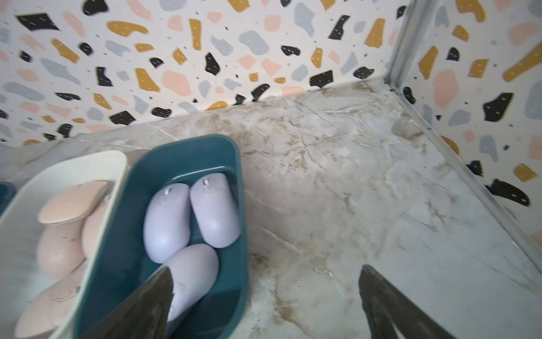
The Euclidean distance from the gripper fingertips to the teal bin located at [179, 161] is 26.8 cm.
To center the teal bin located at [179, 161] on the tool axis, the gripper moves 14.6 cm left and 4.2 cm down.
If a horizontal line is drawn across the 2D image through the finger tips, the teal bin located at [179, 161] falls above it.
